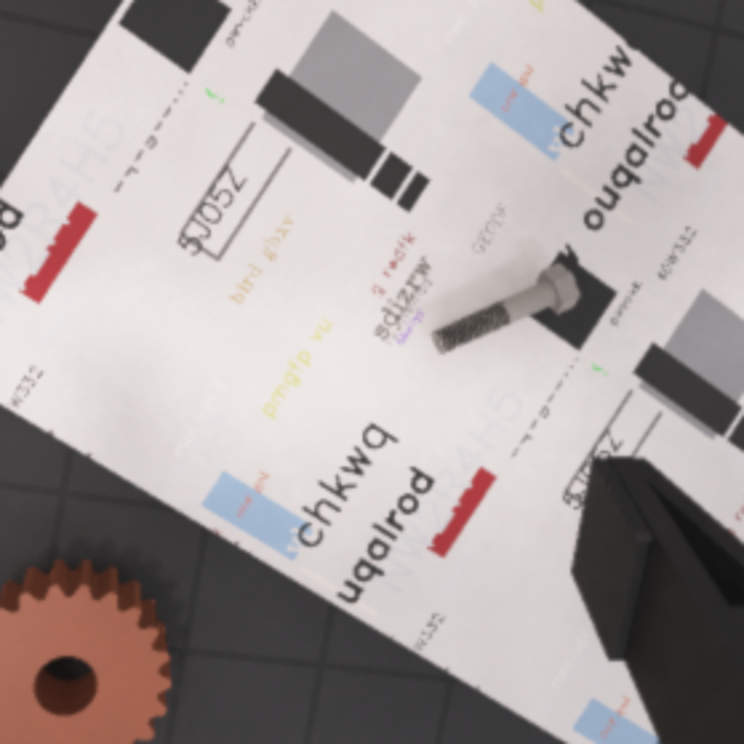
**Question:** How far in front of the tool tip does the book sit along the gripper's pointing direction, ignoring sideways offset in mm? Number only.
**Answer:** 114

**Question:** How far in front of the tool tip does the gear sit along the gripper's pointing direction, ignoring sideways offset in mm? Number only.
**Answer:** 71

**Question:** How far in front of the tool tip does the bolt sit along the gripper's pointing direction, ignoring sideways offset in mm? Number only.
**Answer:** 103

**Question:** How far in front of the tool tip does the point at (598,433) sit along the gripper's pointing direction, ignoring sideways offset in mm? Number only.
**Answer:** 105

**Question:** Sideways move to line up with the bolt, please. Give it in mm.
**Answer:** right 62

